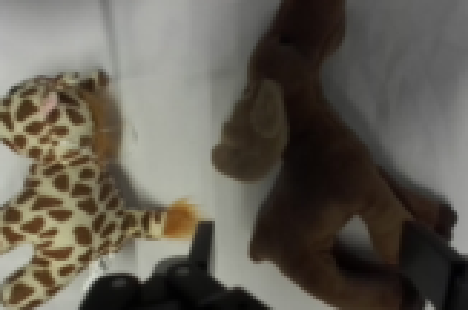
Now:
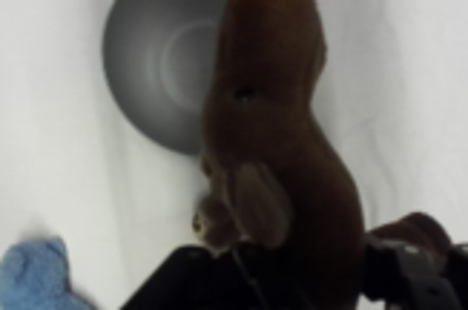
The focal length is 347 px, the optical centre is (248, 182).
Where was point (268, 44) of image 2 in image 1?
moved
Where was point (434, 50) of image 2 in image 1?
out of view
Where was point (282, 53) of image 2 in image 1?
moved
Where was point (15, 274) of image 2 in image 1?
out of view
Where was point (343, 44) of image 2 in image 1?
out of view
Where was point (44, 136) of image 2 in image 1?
out of view
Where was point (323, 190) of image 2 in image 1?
moved
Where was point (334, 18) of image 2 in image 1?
out of view
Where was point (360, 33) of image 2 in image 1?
out of view
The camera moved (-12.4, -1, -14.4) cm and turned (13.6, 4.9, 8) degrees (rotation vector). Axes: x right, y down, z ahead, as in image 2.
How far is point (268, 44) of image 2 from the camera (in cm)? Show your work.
Match in image 1: it moved, so can't triangulate
Depth: about 12.0 cm
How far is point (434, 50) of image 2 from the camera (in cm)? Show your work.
Match in image 1: out of view, so can't triangulate
Depth: about 37.8 cm
